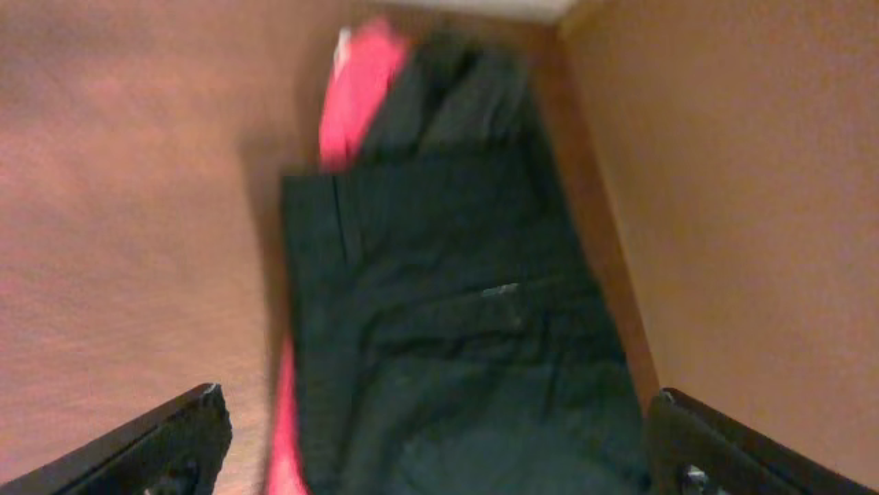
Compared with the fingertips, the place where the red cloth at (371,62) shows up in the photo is higher.
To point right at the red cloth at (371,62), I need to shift 46 mm left and 59 mm up.
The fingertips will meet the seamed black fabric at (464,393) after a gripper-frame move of 17 mm right, 128 mm down and 142 mm forward.
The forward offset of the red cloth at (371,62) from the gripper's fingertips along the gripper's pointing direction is 261 mm.
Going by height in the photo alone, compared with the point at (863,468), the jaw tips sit higher.
